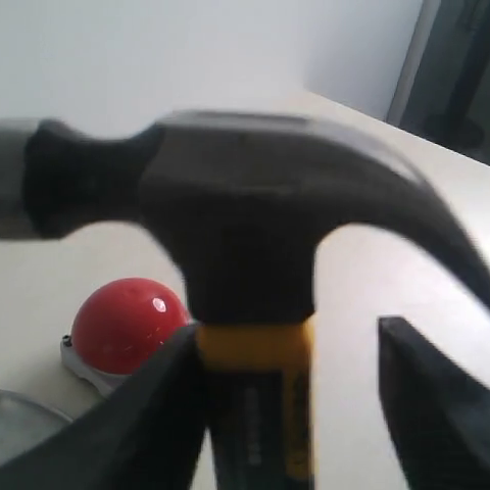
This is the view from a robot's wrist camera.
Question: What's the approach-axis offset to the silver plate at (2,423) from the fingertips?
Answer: 7.5 in

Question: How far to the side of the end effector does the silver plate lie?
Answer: left: 8.1 in

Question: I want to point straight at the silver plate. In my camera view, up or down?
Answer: down

